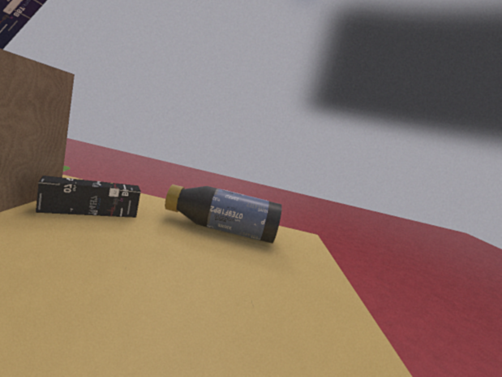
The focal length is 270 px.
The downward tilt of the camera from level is 11 deg.
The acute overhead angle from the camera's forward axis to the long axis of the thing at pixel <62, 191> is 58 deg.
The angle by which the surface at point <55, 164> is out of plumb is 0 deg.
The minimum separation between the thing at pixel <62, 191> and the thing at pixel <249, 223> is 3 cm.
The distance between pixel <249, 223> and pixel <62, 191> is 18 cm.
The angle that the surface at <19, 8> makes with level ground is 55 deg.
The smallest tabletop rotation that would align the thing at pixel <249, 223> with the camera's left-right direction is 2 deg.
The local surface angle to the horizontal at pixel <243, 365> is 0 deg.
